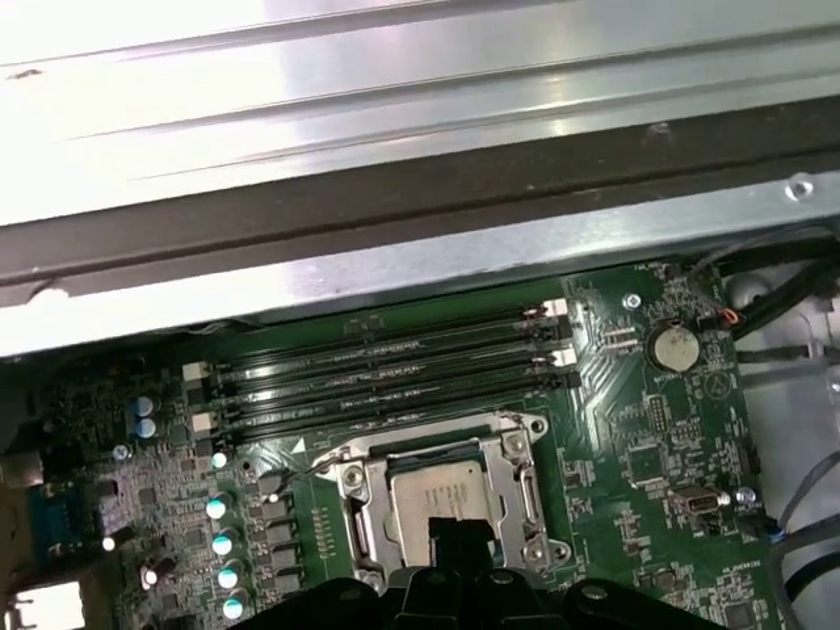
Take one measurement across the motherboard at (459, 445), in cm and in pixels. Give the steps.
Physical size ≈ 29.7 cm
Edges: (38, 445), (752, 445)
Size in the image = 752 − 38 = 714 px
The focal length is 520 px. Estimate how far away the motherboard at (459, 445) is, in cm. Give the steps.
Depth = focal length × physical size / size in the image = 520 × 29.7 / 714 = 21.6 cm
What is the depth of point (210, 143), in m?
0.244
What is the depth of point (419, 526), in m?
0.215
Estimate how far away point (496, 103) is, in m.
0.252
